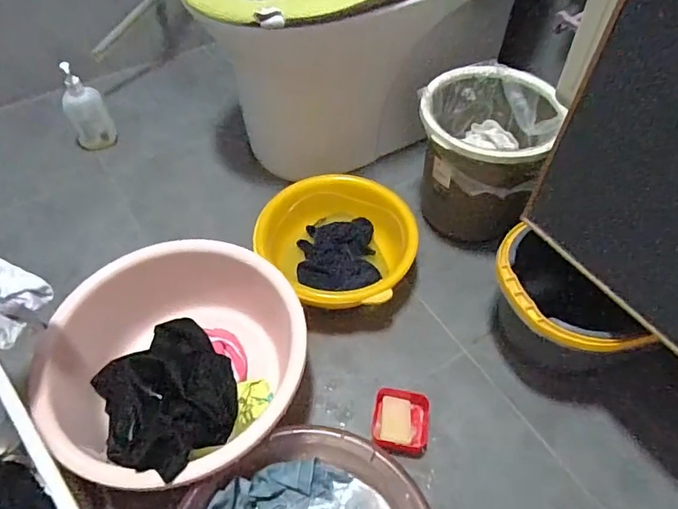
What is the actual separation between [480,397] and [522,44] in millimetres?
770

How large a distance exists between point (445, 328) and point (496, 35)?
681mm

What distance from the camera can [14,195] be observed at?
1.154 m

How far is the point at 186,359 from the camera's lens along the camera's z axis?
2.585ft

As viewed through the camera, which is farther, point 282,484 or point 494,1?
point 494,1

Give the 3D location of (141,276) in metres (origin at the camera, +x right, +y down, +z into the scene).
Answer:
(-0.340, 0.037, 0.846)

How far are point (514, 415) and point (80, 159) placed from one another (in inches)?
46.47

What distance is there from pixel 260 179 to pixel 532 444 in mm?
771

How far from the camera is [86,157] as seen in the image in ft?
4.181

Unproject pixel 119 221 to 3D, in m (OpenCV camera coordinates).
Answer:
(-0.495, -0.074, 1.113)

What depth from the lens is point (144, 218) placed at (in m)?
1.119

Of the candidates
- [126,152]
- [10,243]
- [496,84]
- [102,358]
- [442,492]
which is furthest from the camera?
[126,152]

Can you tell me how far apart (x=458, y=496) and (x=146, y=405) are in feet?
1.604

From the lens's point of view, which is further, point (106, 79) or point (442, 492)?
point (106, 79)

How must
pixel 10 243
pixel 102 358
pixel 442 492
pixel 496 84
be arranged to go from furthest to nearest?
pixel 10 243
pixel 496 84
pixel 102 358
pixel 442 492

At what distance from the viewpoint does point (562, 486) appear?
75.0cm

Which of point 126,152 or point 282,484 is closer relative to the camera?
point 282,484

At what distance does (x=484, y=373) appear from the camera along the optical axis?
86.4 centimetres

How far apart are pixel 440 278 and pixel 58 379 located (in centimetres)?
67.6

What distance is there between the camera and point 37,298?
25.17 inches

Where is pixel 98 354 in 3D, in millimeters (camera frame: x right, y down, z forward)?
(-399, 166, 817)

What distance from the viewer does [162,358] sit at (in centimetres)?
80.0

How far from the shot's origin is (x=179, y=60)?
132.1 centimetres
